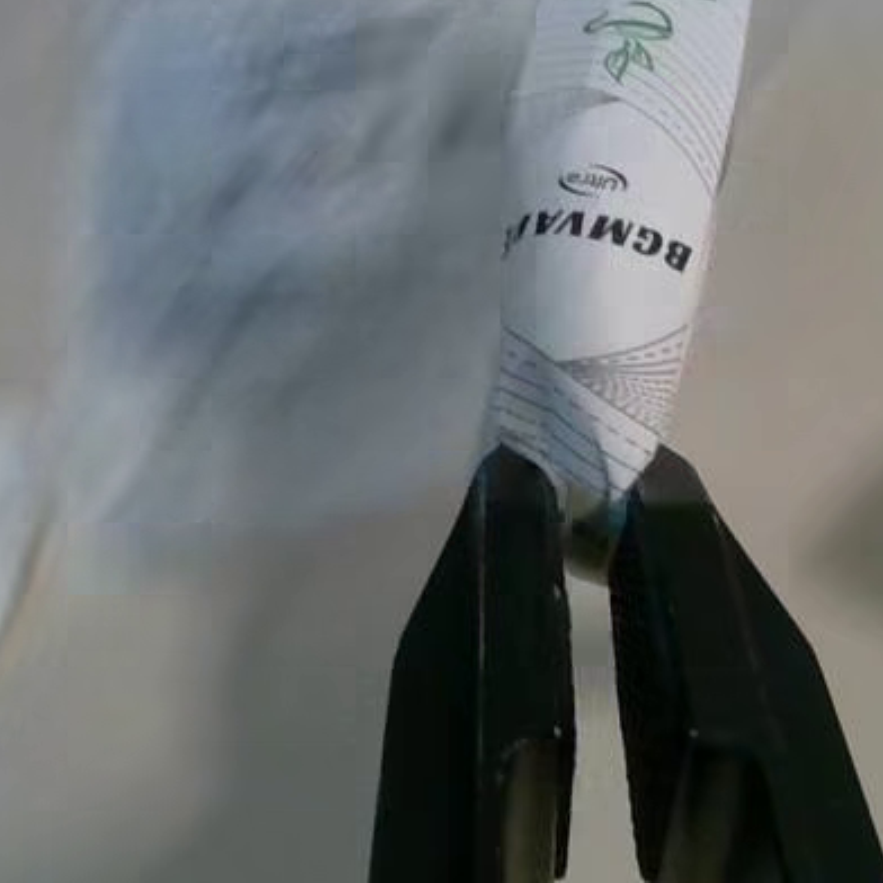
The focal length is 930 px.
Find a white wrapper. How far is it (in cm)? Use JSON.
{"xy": [627, 88], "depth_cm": 11.4}
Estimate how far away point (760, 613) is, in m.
0.076
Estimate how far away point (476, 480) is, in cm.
9.5
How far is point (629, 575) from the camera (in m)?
0.086
